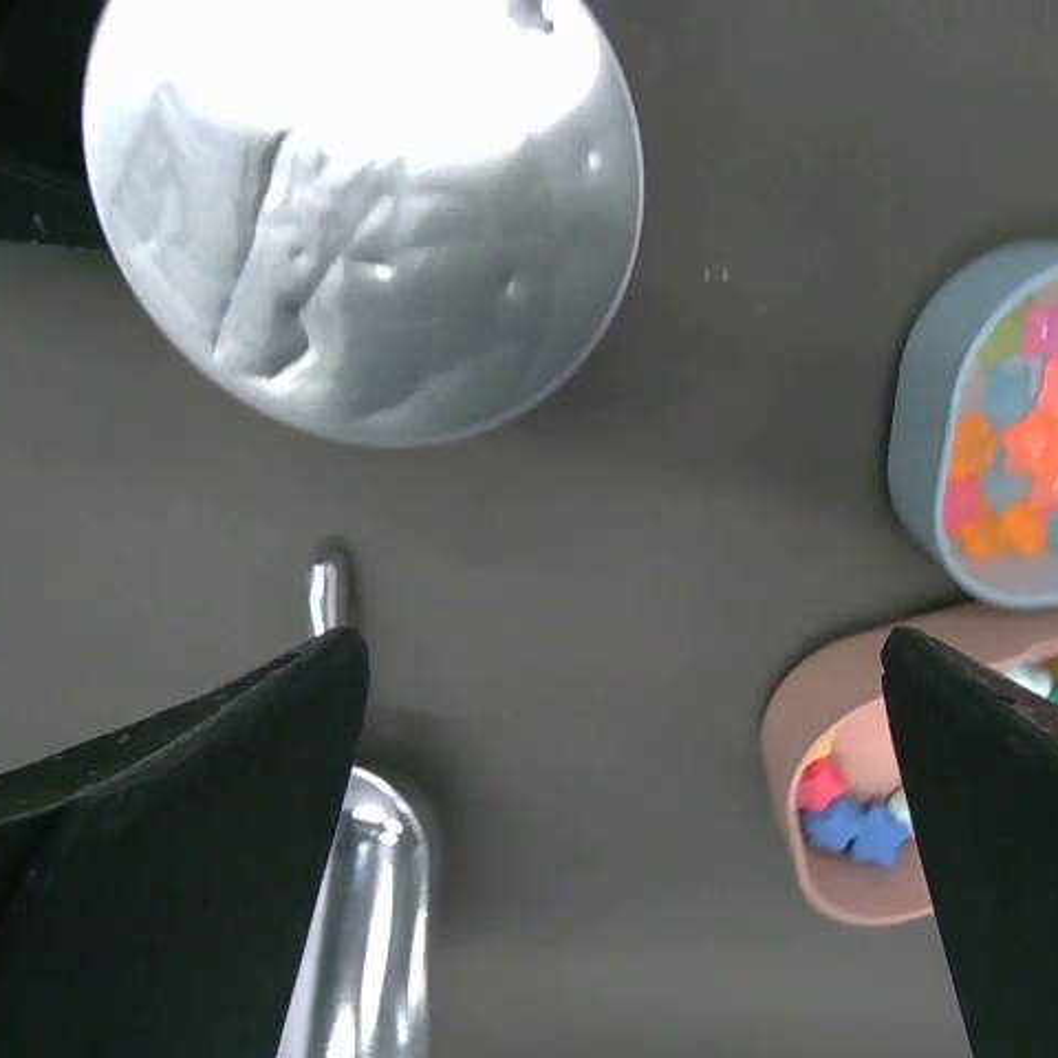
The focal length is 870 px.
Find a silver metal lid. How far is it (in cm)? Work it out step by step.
Location: (371, 203)
Endpoints: (102, 223), (640, 223)
Size in the image = 640 − 102 = 538 px
True size ≈ 8.3 cm
Distance = focal length × true size / size in the image = 870 × 8.3 / 538 = 13.4 cm
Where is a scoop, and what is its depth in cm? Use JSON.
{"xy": [362, 986], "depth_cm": 27.3}
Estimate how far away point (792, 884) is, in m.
0.350
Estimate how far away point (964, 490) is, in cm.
27.5
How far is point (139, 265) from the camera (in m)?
0.132
